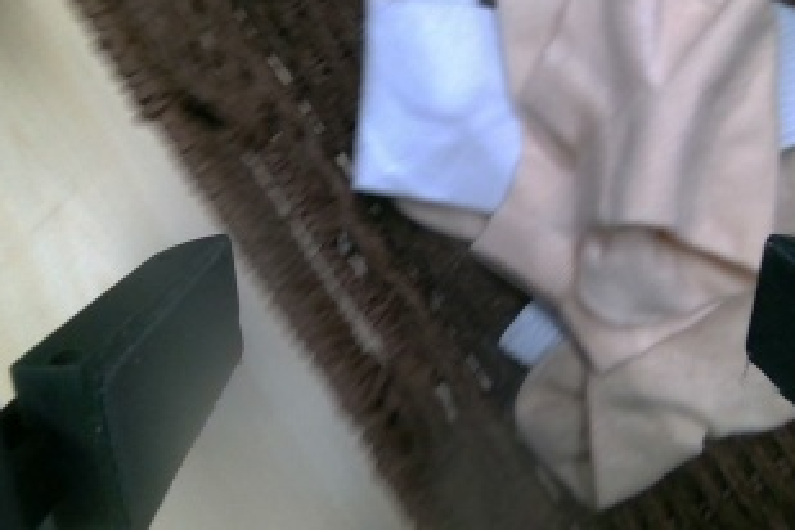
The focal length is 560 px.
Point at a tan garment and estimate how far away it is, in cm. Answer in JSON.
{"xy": [649, 196], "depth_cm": 16.5}
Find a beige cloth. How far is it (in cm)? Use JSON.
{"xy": [613, 425], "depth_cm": 19.5}
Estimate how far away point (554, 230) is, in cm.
20.3
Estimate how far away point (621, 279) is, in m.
0.19
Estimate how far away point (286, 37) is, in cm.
23.8
